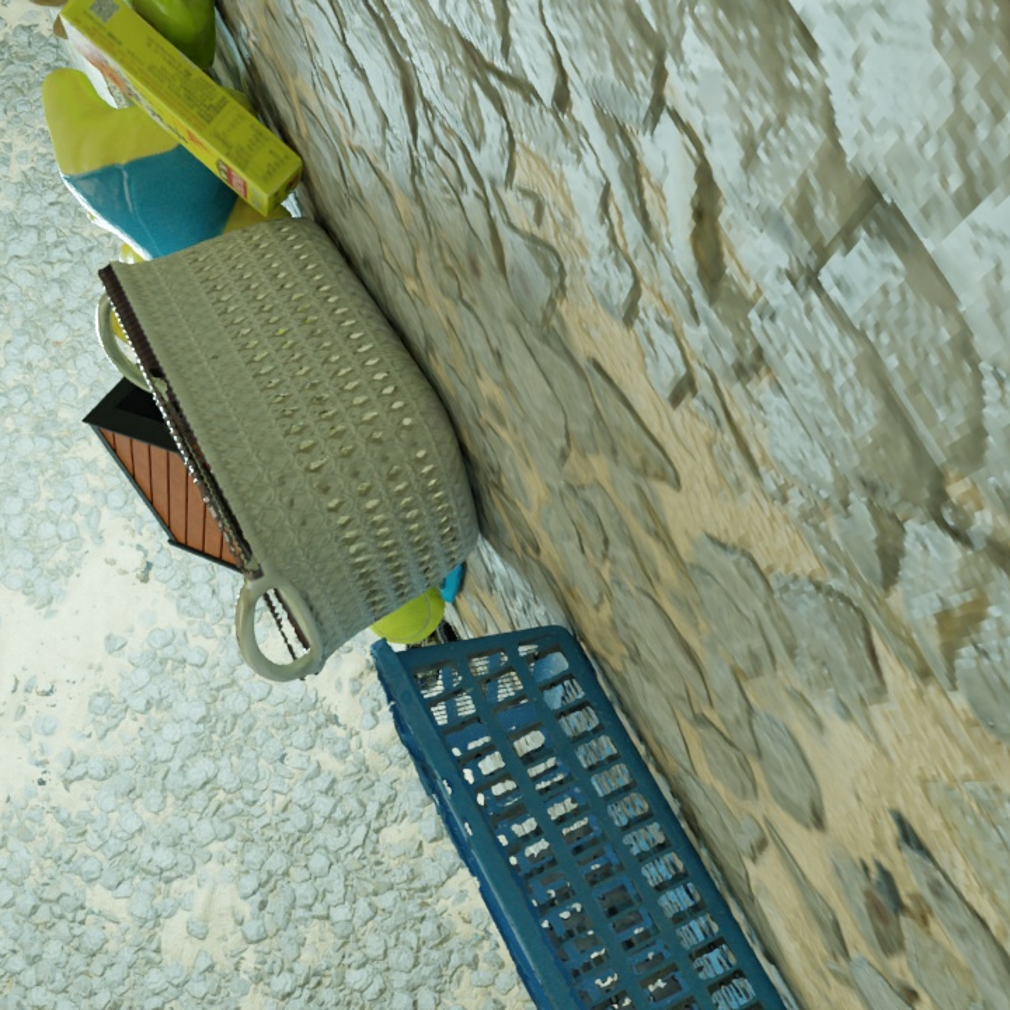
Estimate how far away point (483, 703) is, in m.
1.052
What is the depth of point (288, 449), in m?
0.632
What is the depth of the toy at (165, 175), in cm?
80.4
